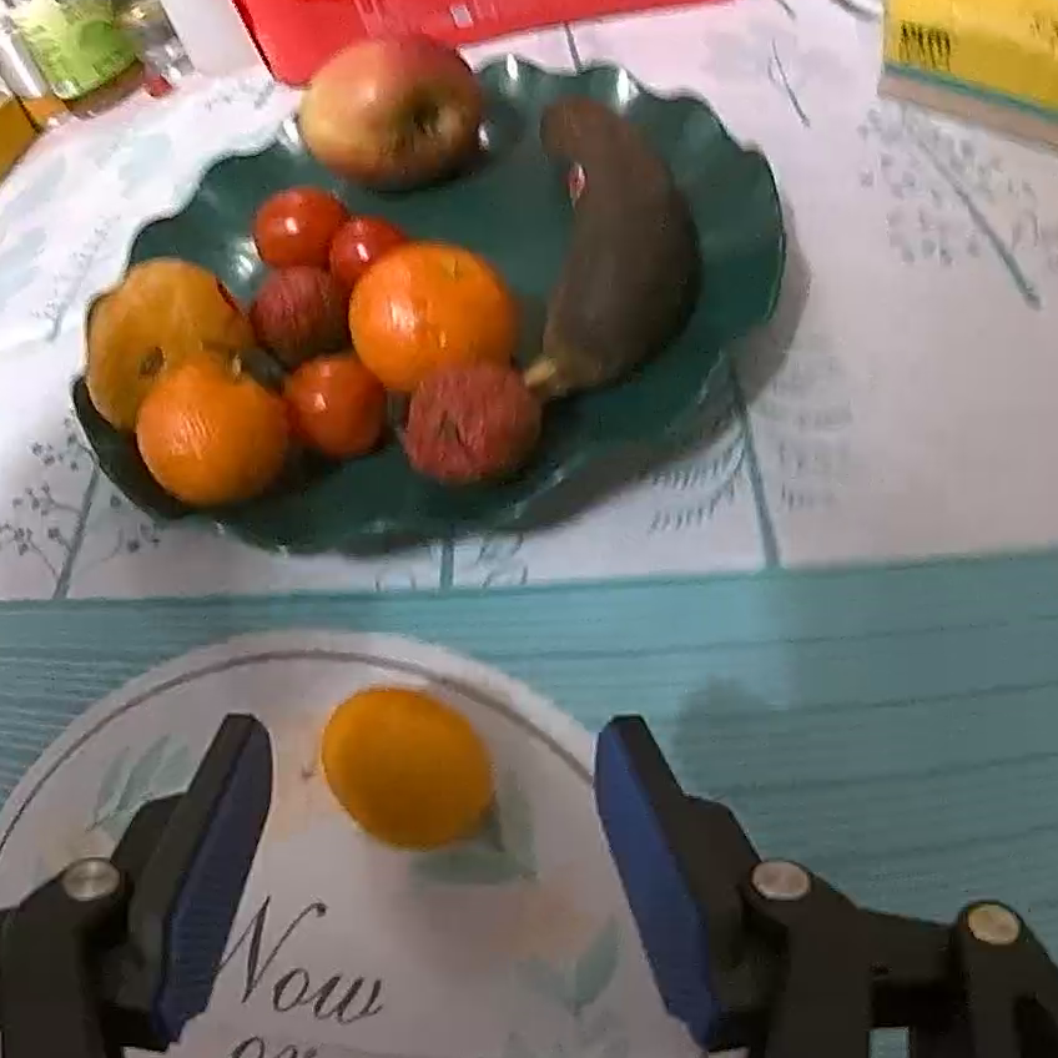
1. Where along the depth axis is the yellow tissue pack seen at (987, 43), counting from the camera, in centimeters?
It's about 20.2 cm away.
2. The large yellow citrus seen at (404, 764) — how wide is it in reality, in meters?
My estimate is 0.030 m.
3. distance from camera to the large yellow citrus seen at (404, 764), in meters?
Maybe 0.142 m.
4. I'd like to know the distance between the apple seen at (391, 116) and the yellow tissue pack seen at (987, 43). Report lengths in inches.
About 10.0 in apart.
